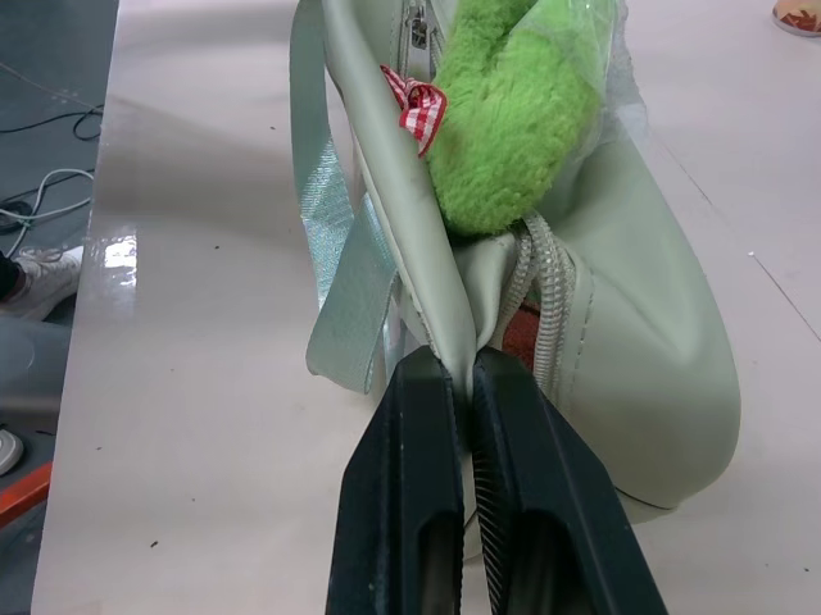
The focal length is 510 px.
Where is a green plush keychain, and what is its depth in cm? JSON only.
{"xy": [495, 122], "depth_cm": 9.6}
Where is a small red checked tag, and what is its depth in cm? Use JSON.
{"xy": [417, 104], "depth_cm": 10.0}
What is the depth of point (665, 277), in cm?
11.1
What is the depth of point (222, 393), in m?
0.23
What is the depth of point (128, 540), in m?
0.20
